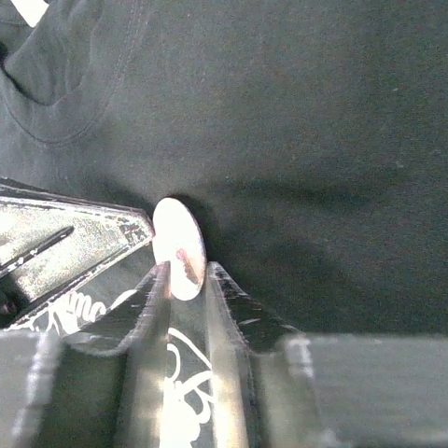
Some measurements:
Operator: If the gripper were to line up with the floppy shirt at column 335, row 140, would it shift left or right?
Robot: Right.
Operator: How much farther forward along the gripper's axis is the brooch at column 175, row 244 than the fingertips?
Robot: 0.8 cm.
